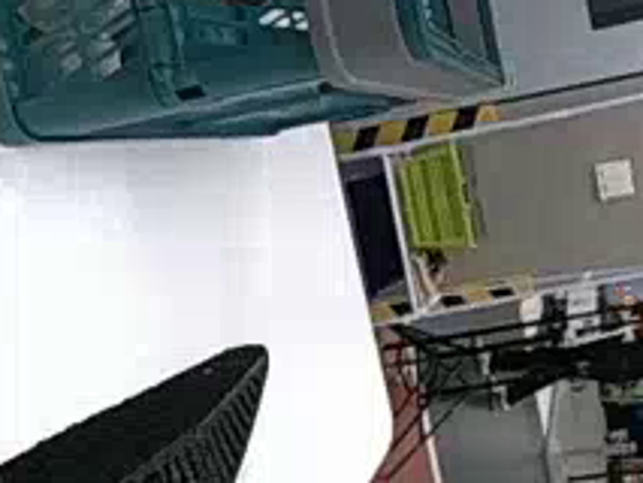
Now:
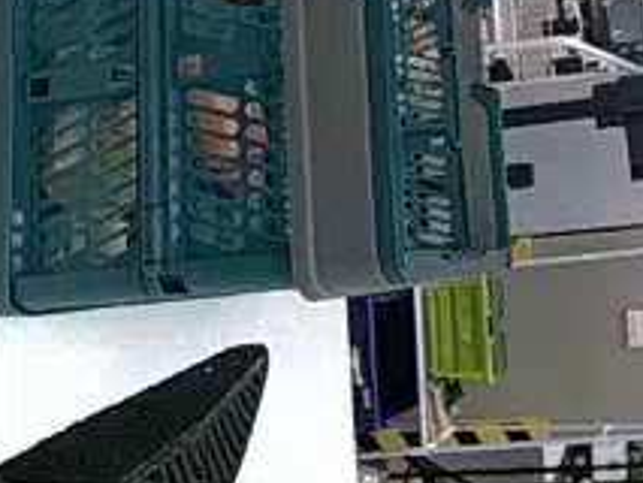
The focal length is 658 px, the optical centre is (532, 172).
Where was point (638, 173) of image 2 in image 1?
[597, 22]
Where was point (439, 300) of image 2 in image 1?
[411, 175]
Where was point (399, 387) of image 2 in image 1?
[384, 262]
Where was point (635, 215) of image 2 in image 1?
[595, 72]
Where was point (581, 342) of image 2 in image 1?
[554, 200]
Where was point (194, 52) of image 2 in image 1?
out of view
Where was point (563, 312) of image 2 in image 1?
[533, 173]
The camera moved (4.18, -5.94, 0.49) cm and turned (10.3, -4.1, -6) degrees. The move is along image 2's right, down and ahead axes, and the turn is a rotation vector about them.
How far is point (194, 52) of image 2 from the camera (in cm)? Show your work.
Same point in image 1: out of view, so can't triangulate
Depth ≈ 36.8 cm
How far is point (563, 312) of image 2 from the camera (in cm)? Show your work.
Same point in image 1: (533, 173)
Lens distortion: small
Without the rotation = (533, 173) rotated by (-10.3, 4.1, 6) degrees = (574, 295)
Disparity in y = 295 − 312 = -17 px
Pixels from centre = 295 − 172 = 123 px
Depth = (focal length × move down − pixels from centre × move ahead) ÷ disparity = (658 × (-5.94) − 123 × 0.49) ÷ (-17) = (-3908.52 − 60.27) ÷ (-17) = -3968.79 ÷ (-17) = 233.5 cm
